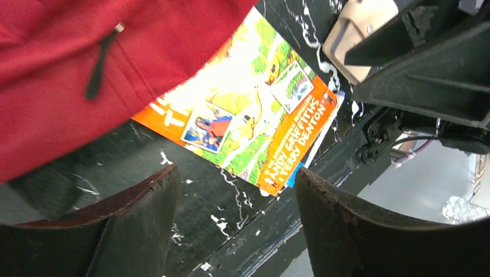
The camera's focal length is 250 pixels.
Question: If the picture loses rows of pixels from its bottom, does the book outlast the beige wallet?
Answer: No

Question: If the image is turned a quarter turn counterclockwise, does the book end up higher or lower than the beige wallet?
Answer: Lower

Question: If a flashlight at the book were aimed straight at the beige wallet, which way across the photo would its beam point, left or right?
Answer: Right

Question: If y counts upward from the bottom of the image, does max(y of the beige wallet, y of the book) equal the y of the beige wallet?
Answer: Yes

